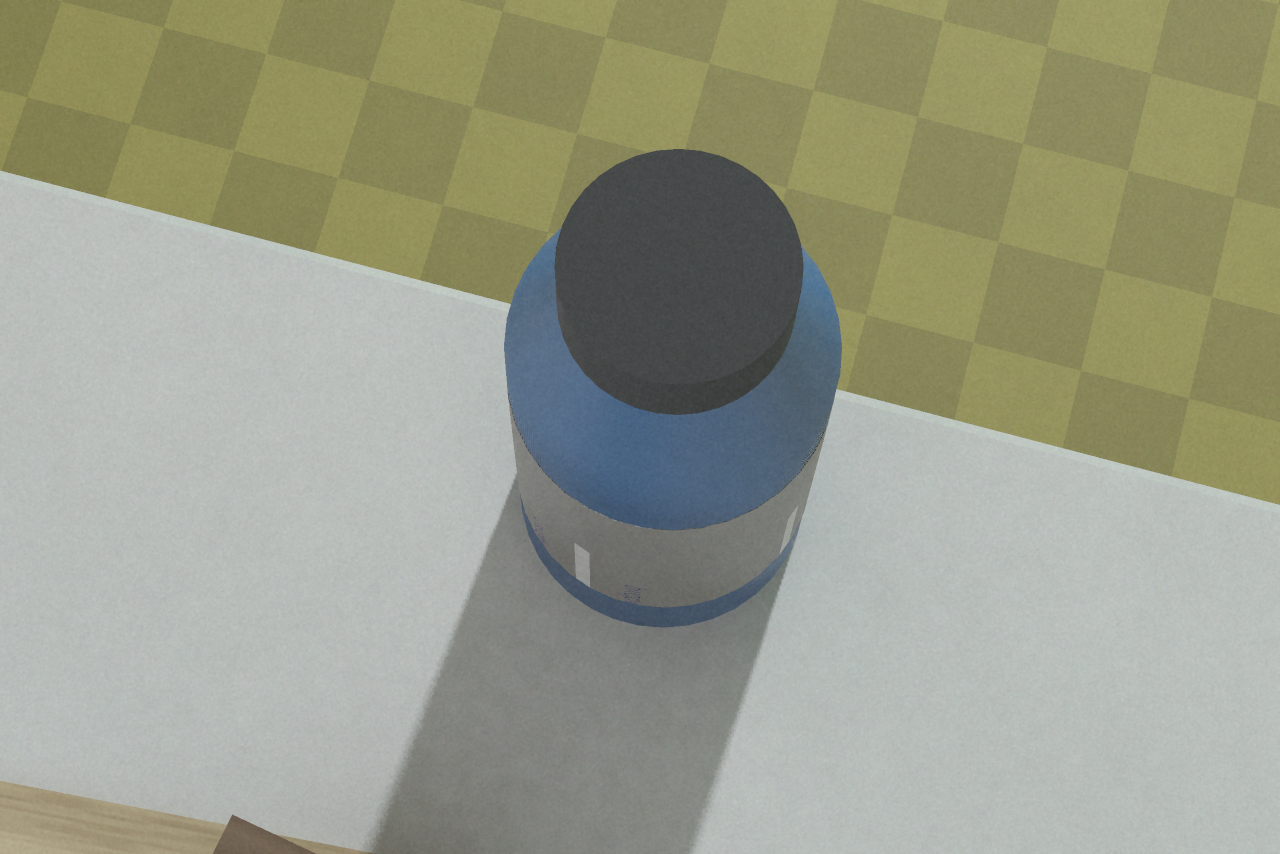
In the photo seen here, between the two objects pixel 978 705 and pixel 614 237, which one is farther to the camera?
pixel 978 705

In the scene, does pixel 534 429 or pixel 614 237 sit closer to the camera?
pixel 614 237

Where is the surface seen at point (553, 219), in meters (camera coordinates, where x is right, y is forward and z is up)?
(-0.037, 1.219, 0.089)

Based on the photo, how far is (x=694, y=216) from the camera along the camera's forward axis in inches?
13.50

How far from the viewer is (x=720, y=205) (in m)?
0.343

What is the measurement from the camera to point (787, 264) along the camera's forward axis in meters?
0.341

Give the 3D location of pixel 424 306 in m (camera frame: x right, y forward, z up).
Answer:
(-0.034, 0.451, 0.019)

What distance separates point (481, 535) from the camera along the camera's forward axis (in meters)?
0.440

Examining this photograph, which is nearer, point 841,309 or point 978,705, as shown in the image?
point 978,705

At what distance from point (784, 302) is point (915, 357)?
0.869 m

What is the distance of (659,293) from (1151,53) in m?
0.941

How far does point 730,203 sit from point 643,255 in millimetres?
12

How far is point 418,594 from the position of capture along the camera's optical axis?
438 mm

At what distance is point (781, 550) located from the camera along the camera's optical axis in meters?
0.423

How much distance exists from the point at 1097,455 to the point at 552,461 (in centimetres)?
84.9

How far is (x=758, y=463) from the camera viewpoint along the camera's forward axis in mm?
363

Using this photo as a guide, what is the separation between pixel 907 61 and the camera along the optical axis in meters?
1.241
